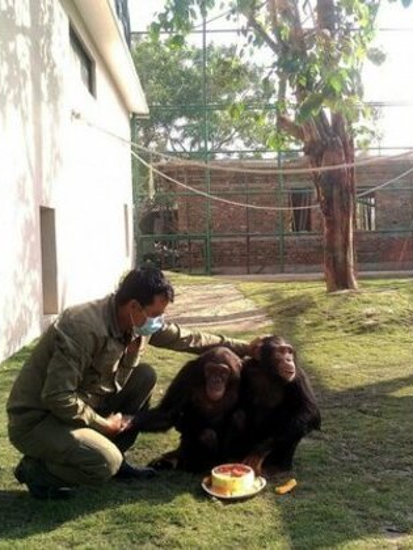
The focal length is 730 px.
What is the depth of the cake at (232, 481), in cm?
364.5
